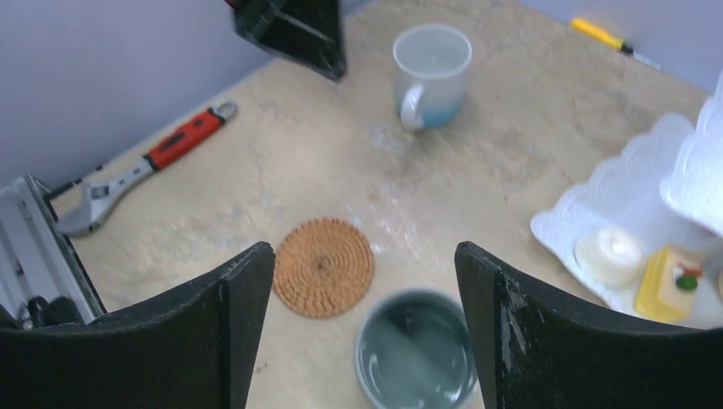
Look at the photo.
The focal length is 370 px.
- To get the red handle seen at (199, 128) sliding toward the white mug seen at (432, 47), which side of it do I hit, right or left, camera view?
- left
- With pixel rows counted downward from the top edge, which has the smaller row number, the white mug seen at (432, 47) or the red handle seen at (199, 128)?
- the white mug
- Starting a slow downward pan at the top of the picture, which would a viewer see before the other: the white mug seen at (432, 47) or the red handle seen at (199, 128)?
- the white mug
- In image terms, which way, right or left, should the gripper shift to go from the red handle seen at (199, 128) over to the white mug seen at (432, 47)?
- right
